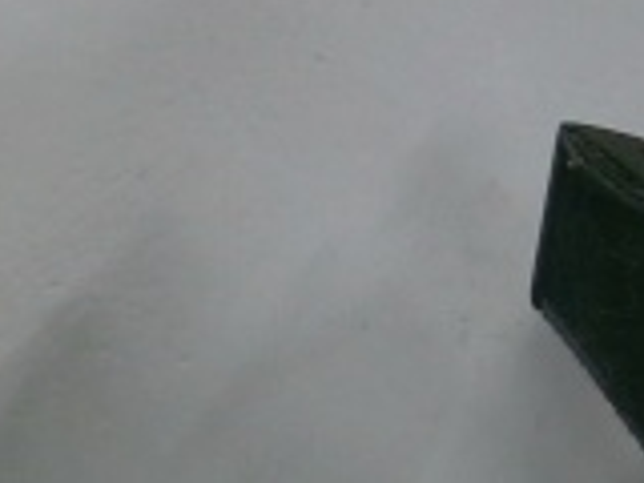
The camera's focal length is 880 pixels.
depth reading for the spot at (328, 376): 12.0 cm
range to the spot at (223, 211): 12.9 cm
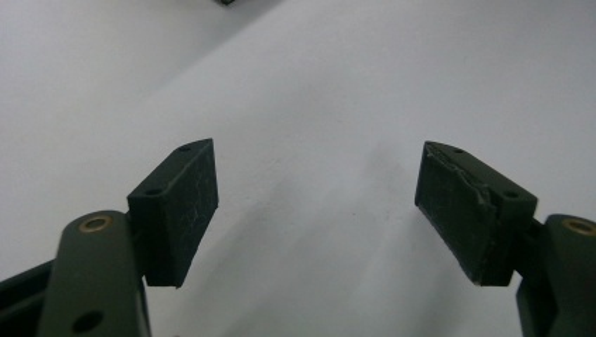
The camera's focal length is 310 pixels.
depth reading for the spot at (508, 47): 15.4 cm
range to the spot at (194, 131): 14.8 cm
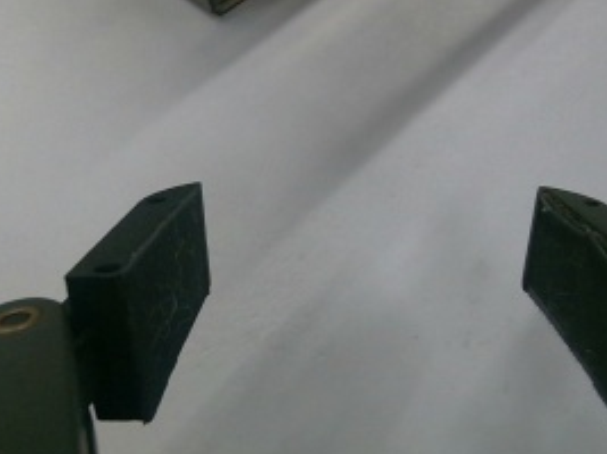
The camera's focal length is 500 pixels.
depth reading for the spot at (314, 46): 18.8 cm
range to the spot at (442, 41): 17.9 cm
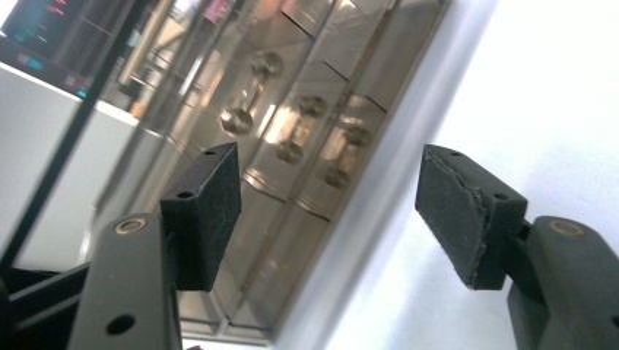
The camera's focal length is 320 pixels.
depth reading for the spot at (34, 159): 104.5 cm
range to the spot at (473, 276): 8.0 cm
